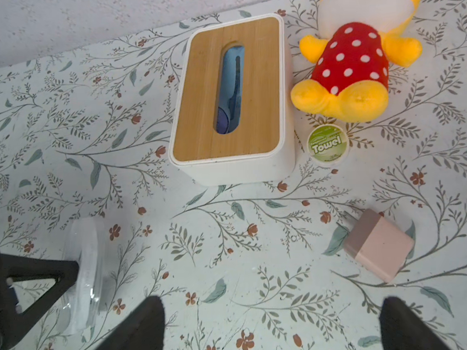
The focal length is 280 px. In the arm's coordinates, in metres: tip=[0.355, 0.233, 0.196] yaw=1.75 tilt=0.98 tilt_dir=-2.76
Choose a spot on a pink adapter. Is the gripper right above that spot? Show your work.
Pink adapter: pixel (380, 244)
Spot straight below the gripper: (331, 314)
Offset right in the image ≈ 0.049 m
Offset up in the image ≈ 0.050 m
Image right, in the arm's axes = (cos(yaw), sin(yaw)) = (cos(1.75), sin(1.75)) = (-0.178, 0.984)
Image up, in the arm's axes = (-sin(yaw), cos(yaw)) = (-0.984, -0.178)
Move = offset right · image right + offset up · image up = 0.049 · (-0.178, 0.984) + 0.050 · (-0.984, -0.178) = (-0.058, 0.039) m
Goal = tip + move = (0.355, 0.233) + (-0.058, 0.039) = (0.297, 0.272) m
Distance to move = √((-0.058)² + 0.039²) = 0.070 m
Lined up (within 0.02 m)? 0.070 ≥ 0.02, so no
